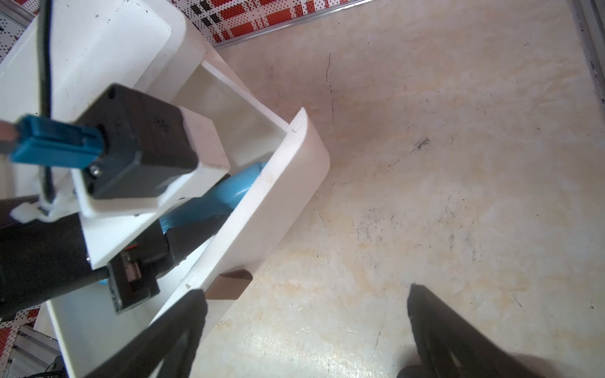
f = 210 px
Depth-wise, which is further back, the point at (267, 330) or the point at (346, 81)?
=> point at (346, 81)
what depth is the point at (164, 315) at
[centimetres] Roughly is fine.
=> 8
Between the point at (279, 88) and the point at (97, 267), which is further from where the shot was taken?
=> point at (279, 88)
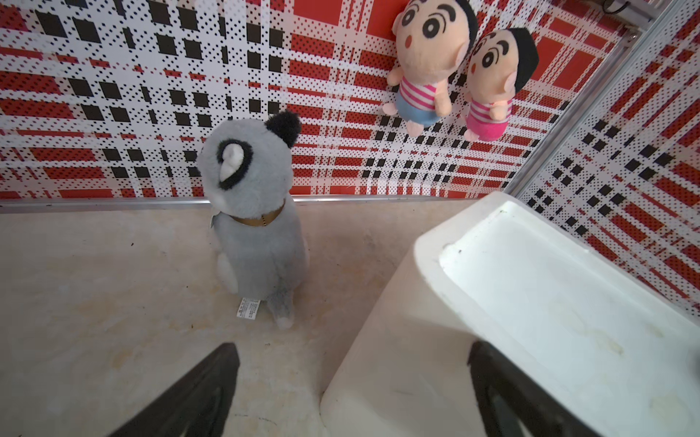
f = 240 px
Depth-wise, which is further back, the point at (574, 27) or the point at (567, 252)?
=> point at (574, 27)
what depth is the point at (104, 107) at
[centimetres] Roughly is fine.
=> 36
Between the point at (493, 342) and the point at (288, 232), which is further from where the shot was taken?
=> point at (288, 232)
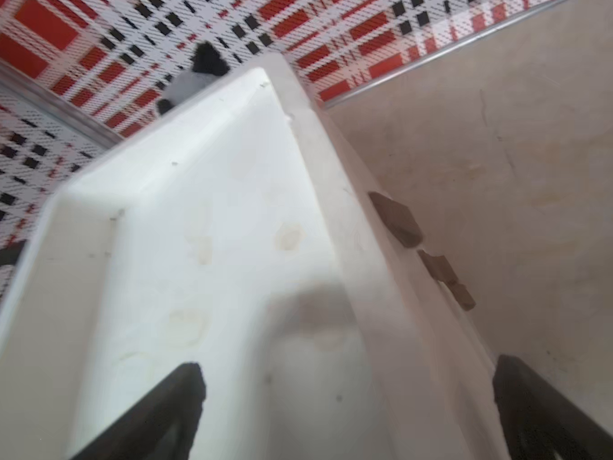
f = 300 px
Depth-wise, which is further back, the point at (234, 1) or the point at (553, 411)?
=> point at (234, 1)
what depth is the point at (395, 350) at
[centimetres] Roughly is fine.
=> 8
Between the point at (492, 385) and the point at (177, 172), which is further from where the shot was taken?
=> point at (177, 172)
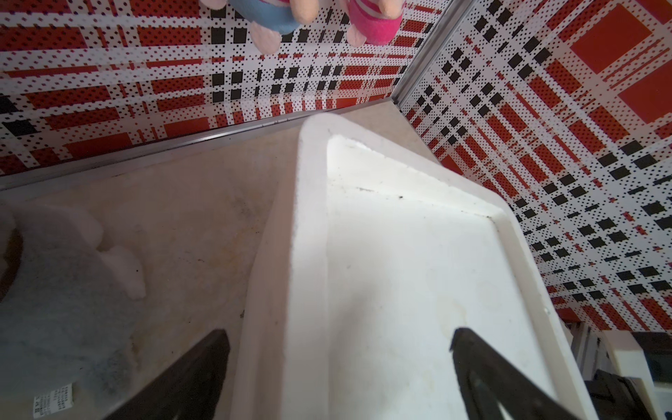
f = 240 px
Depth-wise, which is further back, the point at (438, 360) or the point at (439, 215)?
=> point at (439, 215)
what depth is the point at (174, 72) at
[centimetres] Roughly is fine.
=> 33
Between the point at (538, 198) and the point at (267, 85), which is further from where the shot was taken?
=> point at (538, 198)
